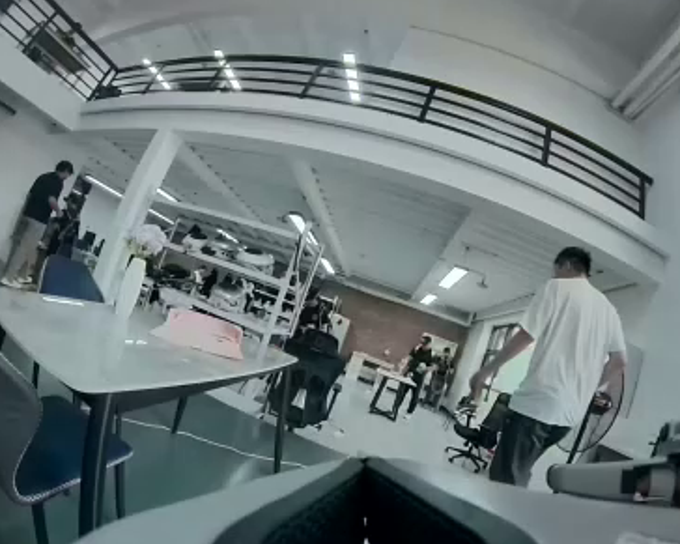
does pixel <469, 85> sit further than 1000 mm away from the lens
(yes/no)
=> Yes
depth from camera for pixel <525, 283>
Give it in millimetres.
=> 3976 mm
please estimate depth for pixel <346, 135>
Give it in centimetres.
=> 251 cm
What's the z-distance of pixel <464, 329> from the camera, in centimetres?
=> 516 cm
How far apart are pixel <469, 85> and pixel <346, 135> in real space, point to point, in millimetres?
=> 1545 mm
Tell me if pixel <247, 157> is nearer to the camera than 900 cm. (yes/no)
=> Yes
